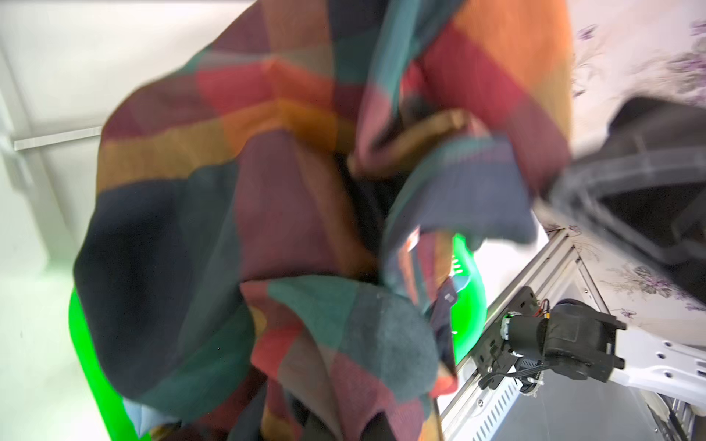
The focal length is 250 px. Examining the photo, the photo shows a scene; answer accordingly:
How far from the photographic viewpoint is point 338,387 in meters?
0.066

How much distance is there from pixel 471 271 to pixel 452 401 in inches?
8.19

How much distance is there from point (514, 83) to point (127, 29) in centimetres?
44.9

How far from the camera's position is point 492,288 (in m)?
0.469

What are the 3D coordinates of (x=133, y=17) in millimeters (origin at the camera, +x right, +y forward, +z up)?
(-279, 320, 243)

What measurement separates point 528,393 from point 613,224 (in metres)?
0.513

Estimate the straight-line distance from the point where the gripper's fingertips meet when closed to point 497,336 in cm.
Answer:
45.0

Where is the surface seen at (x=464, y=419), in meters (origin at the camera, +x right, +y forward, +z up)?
(0.179, 0.383, -0.293)

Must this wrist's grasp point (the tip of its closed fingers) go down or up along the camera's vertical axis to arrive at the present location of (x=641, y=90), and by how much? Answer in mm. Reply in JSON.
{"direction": "up", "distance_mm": 258}

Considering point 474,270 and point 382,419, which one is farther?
point 474,270

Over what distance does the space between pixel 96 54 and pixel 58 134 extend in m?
0.106

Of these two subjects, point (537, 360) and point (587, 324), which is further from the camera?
point (537, 360)

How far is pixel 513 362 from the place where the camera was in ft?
1.395

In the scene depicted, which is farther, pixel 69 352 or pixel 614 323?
pixel 614 323

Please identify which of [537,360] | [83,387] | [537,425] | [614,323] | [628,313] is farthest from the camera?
[628,313]

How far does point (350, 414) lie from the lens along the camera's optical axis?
0.061m

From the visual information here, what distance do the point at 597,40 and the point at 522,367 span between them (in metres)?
0.566

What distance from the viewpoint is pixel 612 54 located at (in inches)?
17.55

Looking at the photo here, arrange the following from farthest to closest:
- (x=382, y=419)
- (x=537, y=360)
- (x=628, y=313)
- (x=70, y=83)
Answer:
(x=628, y=313) → (x=537, y=360) → (x=70, y=83) → (x=382, y=419)

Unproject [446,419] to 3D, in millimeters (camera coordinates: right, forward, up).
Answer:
(147, 372, -285)

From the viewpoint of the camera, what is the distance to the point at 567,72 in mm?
76

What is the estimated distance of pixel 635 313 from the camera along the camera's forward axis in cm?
56.4

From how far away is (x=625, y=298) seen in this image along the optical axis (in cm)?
56.7

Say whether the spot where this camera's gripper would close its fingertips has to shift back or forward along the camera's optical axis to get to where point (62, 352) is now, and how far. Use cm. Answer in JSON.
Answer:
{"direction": "forward", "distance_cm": 13.6}

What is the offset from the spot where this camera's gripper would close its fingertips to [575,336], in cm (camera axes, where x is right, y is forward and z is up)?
(31.2, 24.6, -10.4)

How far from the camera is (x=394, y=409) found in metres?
0.066

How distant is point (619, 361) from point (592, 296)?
1.215 ft
